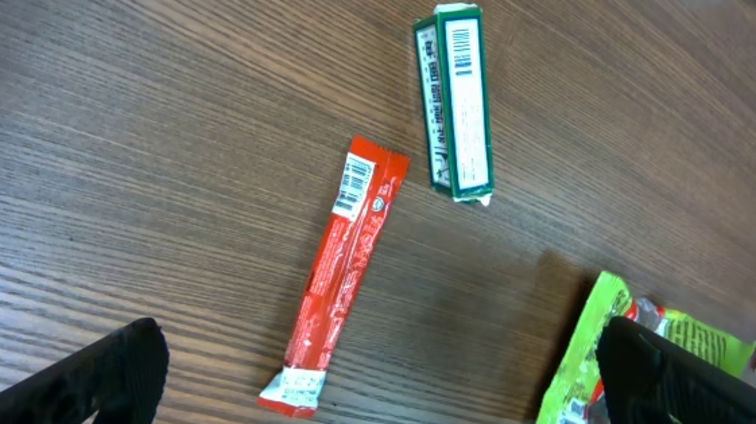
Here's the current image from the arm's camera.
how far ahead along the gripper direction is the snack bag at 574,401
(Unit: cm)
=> About 14 cm, forward only.
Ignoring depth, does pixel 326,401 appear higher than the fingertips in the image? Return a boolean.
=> False.
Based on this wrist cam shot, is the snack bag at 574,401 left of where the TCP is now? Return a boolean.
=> False
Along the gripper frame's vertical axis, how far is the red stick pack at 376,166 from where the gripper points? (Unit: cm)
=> Move the gripper 2 cm down.
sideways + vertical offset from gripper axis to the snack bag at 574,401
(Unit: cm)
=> It's 14 cm right and 20 cm down in the gripper's frame.
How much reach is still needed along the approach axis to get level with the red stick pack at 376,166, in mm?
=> Still 148 mm.
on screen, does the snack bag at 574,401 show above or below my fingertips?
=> In the shot, the snack bag at 574,401 is below the fingertips.
